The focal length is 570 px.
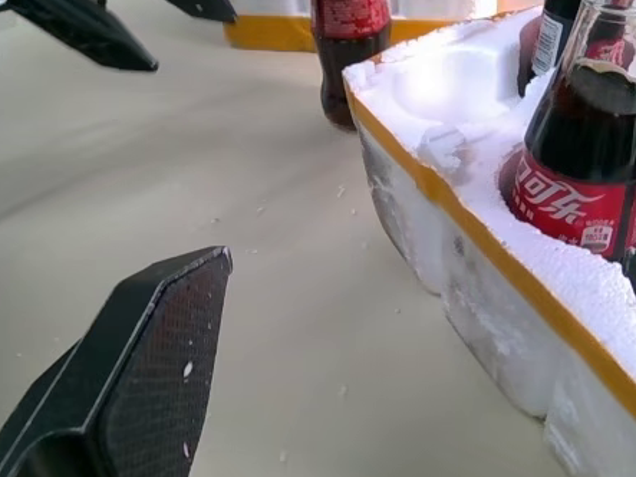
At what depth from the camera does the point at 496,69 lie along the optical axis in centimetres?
30.1

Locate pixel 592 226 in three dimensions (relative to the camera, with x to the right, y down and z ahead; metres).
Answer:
(0.097, -0.004, 0.196)

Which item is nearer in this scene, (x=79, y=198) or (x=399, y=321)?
(x=399, y=321)

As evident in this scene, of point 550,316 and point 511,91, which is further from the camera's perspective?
point 511,91

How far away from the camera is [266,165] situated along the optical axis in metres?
0.401

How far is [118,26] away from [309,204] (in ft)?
0.491

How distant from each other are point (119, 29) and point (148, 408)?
26.5cm

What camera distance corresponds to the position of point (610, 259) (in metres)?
0.205

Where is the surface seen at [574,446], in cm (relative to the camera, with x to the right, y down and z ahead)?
(9.7, 7.8, 20.8)

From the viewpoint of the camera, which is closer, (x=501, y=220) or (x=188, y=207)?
(x=501, y=220)

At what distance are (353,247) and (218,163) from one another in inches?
5.31

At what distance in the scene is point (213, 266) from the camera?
9.3cm

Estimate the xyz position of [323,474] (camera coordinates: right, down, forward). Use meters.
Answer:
(0.003, 0.101, 0.241)

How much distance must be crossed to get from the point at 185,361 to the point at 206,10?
0.333 meters

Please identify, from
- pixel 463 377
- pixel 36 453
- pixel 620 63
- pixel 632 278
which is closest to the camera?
pixel 36 453

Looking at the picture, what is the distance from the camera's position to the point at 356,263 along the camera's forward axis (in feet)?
1.060

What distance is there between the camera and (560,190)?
0.195m

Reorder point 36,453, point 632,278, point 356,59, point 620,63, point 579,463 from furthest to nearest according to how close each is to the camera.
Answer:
point 356,59 → point 579,463 → point 620,63 → point 632,278 → point 36,453

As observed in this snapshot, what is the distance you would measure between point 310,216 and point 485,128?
139 millimetres

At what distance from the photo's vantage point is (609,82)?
0.172m

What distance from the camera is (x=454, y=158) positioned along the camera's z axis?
0.736 feet

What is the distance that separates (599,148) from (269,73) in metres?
0.362

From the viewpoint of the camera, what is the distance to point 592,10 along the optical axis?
164 millimetres
